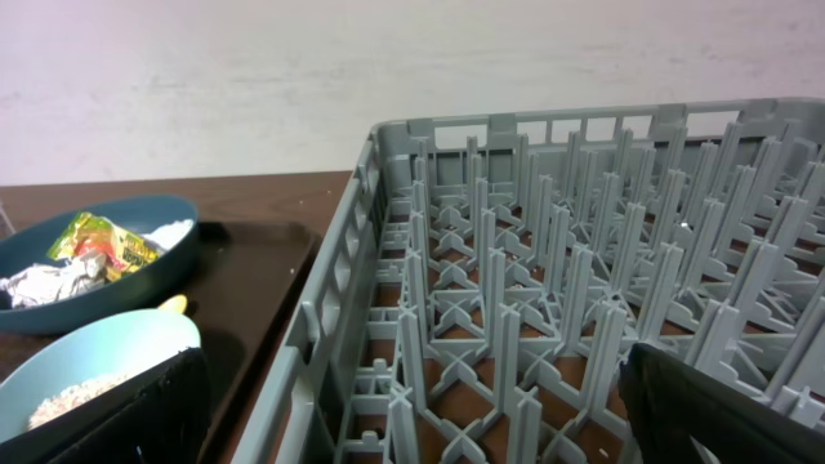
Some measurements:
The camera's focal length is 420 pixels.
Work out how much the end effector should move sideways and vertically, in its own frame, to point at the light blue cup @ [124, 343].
The gripper should go 0.206 m to the left and 0.127 m down.

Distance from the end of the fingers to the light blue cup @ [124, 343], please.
That's about 0.292 m.

